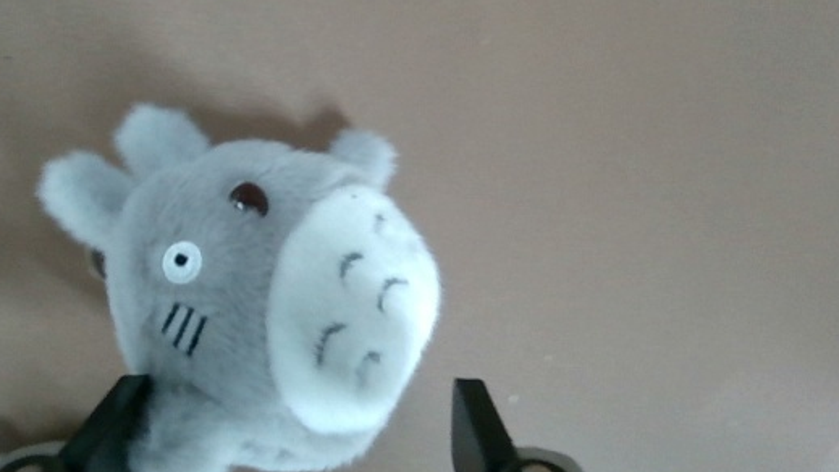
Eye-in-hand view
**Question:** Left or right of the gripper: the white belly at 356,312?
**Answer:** right

